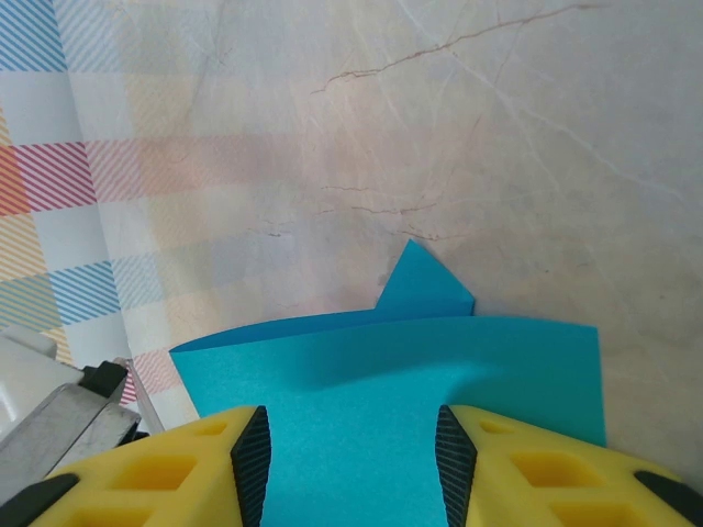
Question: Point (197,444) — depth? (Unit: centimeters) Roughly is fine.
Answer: 7 centimeters.

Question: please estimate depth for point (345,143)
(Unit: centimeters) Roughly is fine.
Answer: 11 centimeters.

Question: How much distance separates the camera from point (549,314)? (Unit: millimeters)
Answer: 74 millimeters.

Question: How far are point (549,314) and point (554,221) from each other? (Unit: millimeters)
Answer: 16 millimeters.

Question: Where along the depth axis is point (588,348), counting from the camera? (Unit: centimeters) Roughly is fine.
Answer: 7 centimeters.

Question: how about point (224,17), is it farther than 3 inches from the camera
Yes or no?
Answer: Yes.

